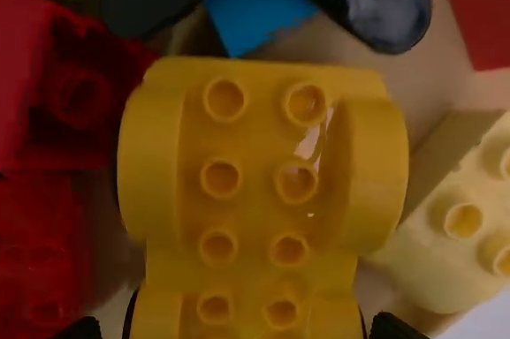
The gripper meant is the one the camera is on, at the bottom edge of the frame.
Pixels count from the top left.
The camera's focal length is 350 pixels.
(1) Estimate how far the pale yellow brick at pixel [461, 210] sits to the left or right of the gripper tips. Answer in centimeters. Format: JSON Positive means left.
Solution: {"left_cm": -5.1}
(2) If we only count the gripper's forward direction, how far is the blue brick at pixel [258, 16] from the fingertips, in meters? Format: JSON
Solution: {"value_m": 0.008}
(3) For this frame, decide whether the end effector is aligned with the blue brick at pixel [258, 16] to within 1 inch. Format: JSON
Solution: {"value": false}
